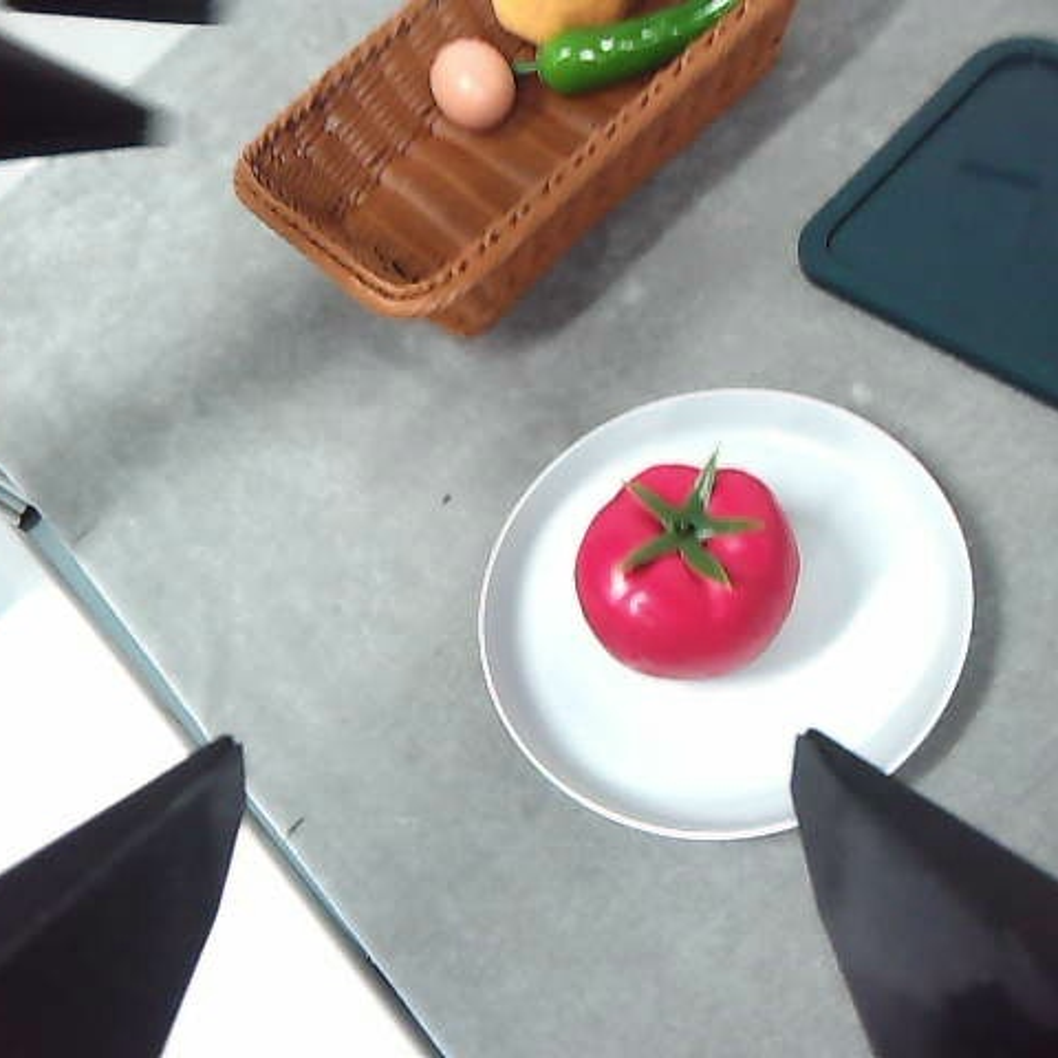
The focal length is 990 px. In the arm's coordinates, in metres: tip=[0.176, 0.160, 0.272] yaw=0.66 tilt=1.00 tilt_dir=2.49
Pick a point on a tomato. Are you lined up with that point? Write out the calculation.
Tomato: at (688, 560)
Where the gripper would land if lowered straight down: (798, 1019)
Offset right in the image ≈ -0.009 m
Offset up in the image ≈ 0.136 m
Image right, in the arm's axes = (cos(yaw), sin(yaw)) = (cos(0.66), sin(0.66)) = (0.790, 0.613)
Image up, in the arm's axes = (-sin(yaw), cos(yaw)) = (-0.613, 0.790)
Move = offset right × image right + offset up × image up = -0.009 × (0.790, 0.613) + 0.136 × (-0.613, 0.790) = (-0.090, 0.102) m
Target = tip + move = (0.176, 0.160) + (-0.090, 0.102) = (0.086, 0.262) m
Distance to move = √((-0.090)² + 0.102²) = 0.136 m
Lined up (within 0.02 m)? 0.136 ≥ 0.02, so no
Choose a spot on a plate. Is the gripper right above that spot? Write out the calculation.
Plate: at (679, 759)
Where the gripper would land if lowered straight down: (798, 1019)
Offset right in the image ≈ -0.029 m
Offset up in the image ≈ 0.087 m
Image right, in the arm's axes = (cos(yaw), sin(yaw)) = (cos(0.66), sin(0.66)) = (0.790, 0.613)
Image up, in the arm's axes = (-sin(yaw), cos(yaw)) = (-0.613, 0.790)
Move = offset right × image right + offset up × image up = -0.029 × (0.790, 0.613) + 0.087 × (-0.613, 0.790) = (-0.076, 0.051) m
Target = tip + move = (0.176, 0.160) + (-0.076, 0.051) = (0.100, 0.211) m
Distance to move = √((-0.076)² + 0.051²) = 0.092 m
Lined up (within 0.02 m)? 0.092 ≥ 0.02, so no
